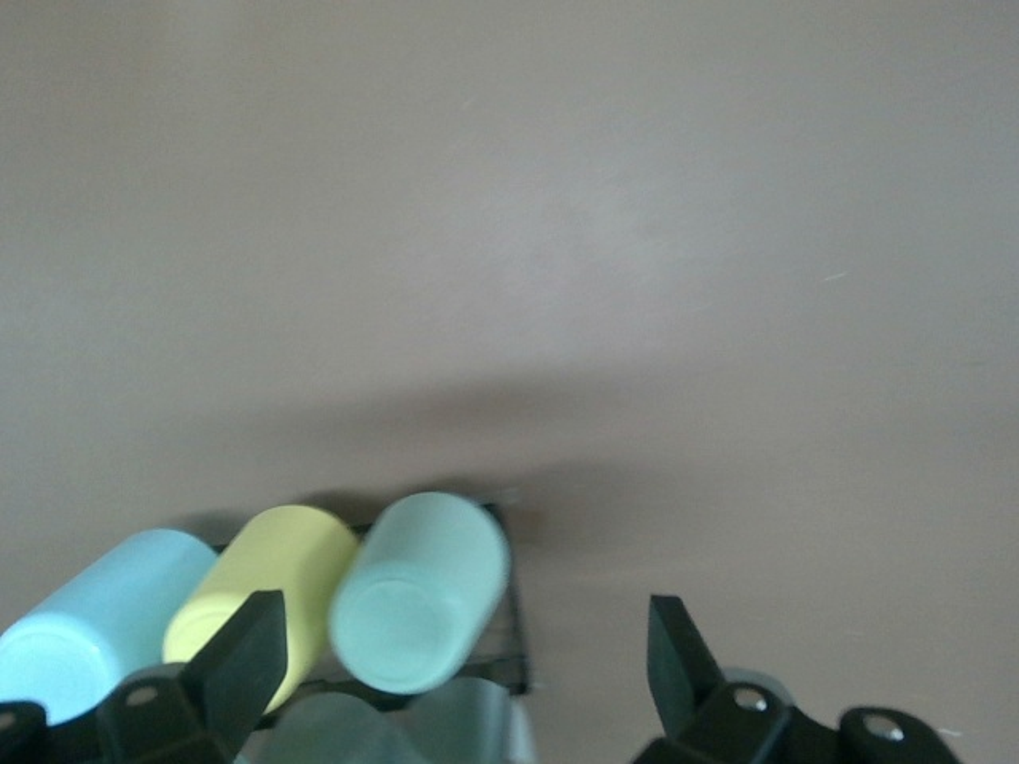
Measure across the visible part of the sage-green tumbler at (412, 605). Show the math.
Physical span ~ 10.1 cm
Opposite edges: (369, 684), (470, 502)
Span in the image = sqrt((470 - 369)**2 + (684 - 502)**2) = 208 px
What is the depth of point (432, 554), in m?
0.276
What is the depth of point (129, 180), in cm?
39.2
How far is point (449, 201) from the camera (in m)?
0.390
